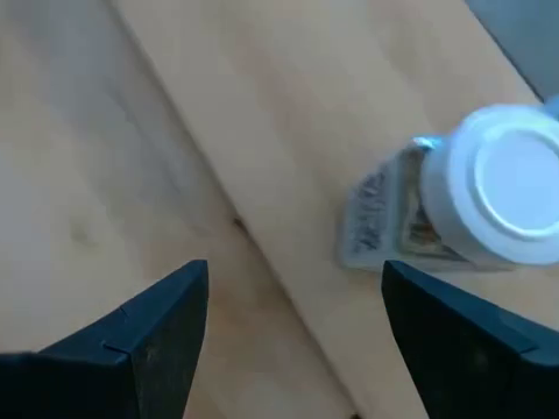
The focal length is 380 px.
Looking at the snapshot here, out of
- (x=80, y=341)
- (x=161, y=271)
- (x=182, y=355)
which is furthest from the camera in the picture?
(x=161, y=271)

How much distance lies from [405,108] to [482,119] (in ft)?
0.406

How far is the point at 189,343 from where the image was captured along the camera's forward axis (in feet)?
0.282

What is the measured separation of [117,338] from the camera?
0.061 metres

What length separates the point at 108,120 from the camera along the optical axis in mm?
245

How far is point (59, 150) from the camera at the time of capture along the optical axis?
0.775 feet

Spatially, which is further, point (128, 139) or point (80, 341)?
point (128, 139)

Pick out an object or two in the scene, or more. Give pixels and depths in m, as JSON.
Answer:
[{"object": "white-lidded jar", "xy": [488, 199], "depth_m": 0.100}]

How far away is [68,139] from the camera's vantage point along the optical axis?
0.238 metres

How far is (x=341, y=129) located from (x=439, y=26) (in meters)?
0.097

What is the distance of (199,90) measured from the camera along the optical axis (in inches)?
8.33

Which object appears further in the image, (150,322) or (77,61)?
(77,61)

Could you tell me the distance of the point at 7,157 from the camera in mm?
230

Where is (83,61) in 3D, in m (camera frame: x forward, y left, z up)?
(0.250, 0.134, 0.102)

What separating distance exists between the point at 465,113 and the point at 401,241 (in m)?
0.132

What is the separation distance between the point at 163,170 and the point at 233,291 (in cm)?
9.0

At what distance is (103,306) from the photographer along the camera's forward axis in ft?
0.726

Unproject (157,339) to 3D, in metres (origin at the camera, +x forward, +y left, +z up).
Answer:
(0.067, 0.022, -0.023)
